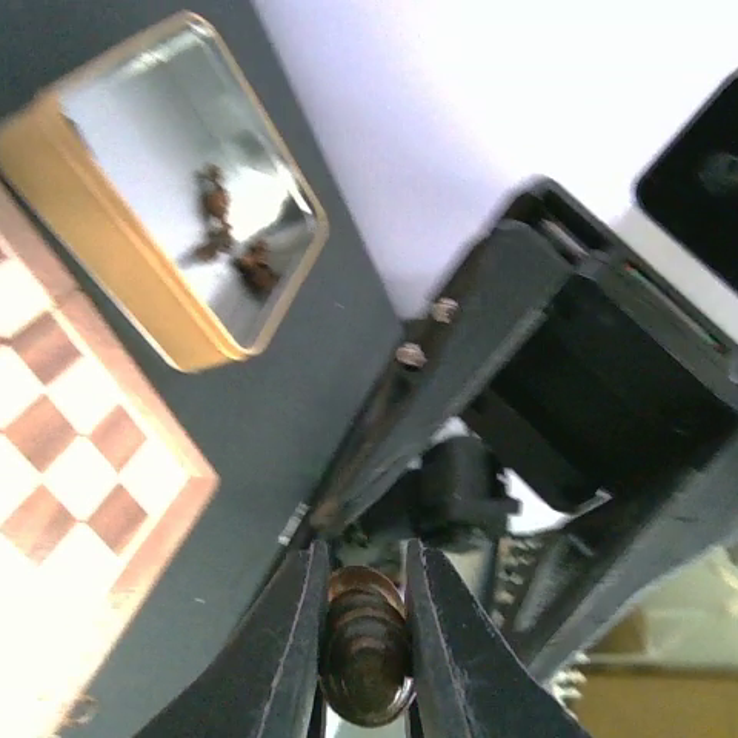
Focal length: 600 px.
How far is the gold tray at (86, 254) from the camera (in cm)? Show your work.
True size ≈ 18.4 cm
Opposite edges: (85, 66), (268, 341)
Apparent size = √((268 - 85)² + (341 - 66)²) = 330 px
Depth = focal length × true size / apparent size = 600 × 18.4 / 330 = 33.5 cm
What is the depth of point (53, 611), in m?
0.270
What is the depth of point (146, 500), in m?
0.327
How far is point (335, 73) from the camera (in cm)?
65.0
